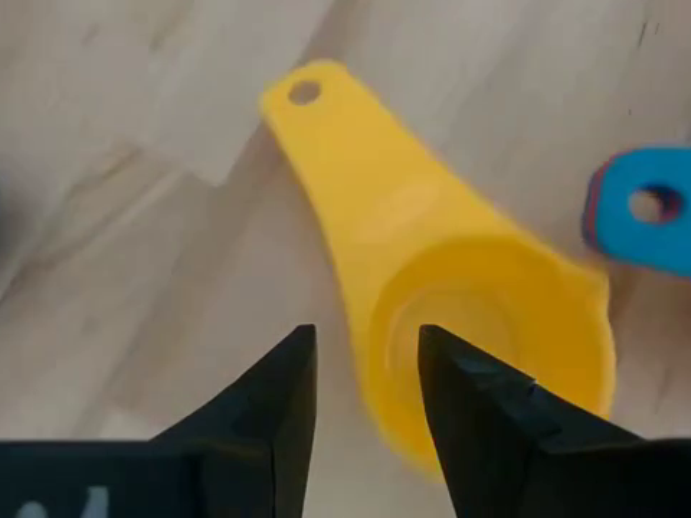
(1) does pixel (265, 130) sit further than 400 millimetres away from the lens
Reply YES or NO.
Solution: NO
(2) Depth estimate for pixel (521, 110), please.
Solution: 168 millimetres
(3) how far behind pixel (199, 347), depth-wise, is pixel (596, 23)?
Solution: 27 millimetres
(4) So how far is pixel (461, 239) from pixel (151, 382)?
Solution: 104 millimetres
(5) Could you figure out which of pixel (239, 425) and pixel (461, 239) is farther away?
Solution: pixel (461, 239)
